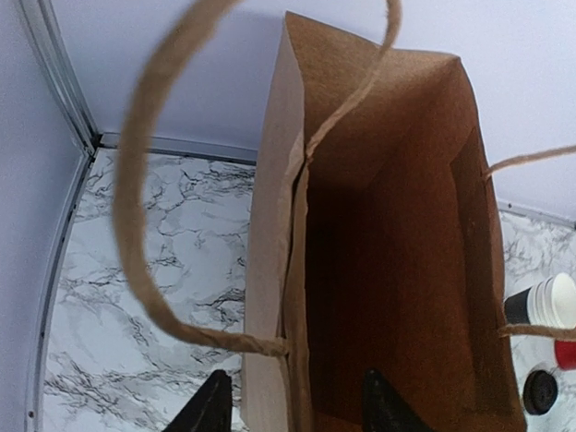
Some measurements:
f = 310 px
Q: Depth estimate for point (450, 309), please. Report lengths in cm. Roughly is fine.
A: 14 cm.
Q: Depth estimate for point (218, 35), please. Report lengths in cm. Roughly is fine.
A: 30 cm.
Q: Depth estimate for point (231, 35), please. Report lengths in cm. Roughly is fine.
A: 30 cm.
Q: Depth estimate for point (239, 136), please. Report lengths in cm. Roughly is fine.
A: 46 cm.
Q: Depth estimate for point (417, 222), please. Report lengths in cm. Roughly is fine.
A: 19 cm.
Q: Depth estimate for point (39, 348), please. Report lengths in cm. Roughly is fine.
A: 30 cm.
